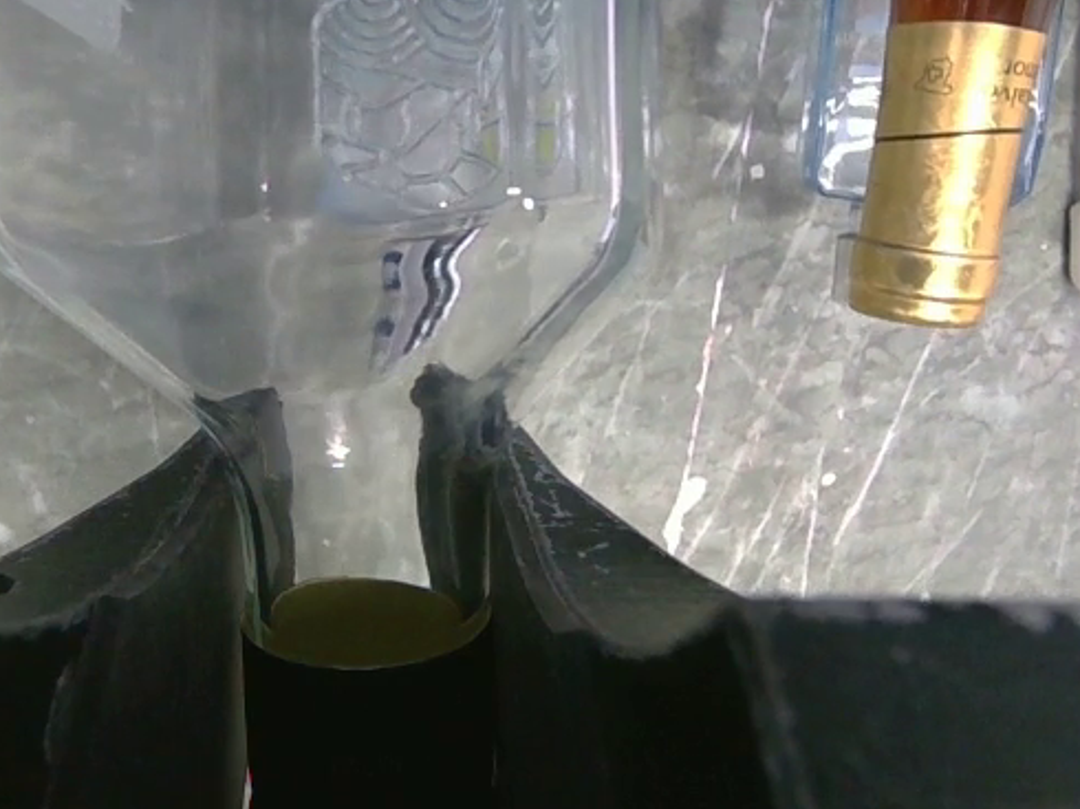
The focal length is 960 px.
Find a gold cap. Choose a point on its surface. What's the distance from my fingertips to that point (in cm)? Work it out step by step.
Where the fingertips would meet: pixel (379, 415), depth ≈ 14.9 cm
Gold cap: pixel (962, 67), depth ≈ 18.9 cm
Forward = object depth - fingertip depth = 18.9 - 14.9 = 4.0 cm
Right of the fingertips ≈ 11.5 cm
Down from the fingertips ≈ -6.5 cm
Straight-line distance = sqrt(forward^2 + right^2 + down^2) = sqrt(4.0^2 + 11.5^2 + (-6.5)^2) = 13.8 cm
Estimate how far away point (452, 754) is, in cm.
10.5
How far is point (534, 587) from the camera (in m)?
0.080
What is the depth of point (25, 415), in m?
0.251
